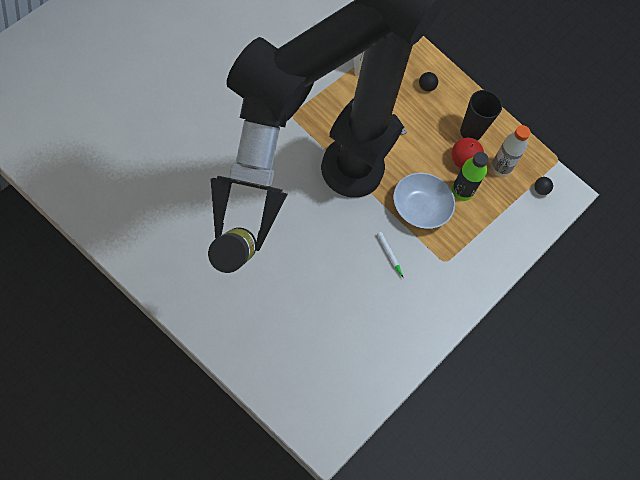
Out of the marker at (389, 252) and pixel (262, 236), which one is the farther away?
marker at (389, 252)
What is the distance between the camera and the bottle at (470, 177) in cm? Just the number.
226
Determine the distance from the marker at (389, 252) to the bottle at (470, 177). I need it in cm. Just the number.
23
